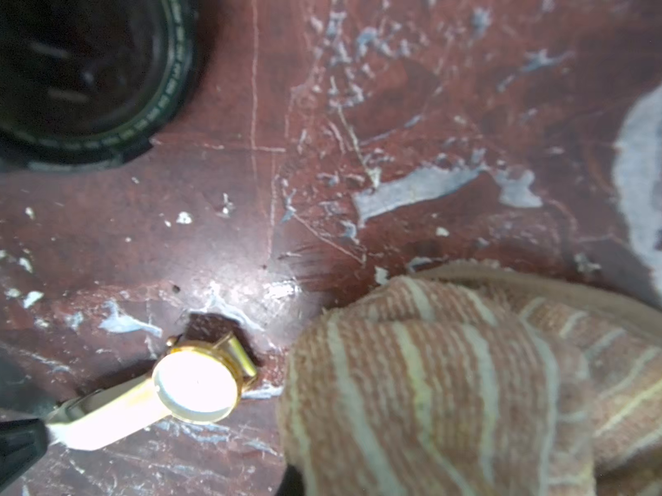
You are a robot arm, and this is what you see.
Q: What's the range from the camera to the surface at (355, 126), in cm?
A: 7.4
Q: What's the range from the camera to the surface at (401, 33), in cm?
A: 6.6
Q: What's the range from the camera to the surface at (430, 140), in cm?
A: 7.3
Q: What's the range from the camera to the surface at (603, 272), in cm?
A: 7.9
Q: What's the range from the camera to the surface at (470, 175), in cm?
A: 7.5
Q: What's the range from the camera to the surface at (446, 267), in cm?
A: 8.4
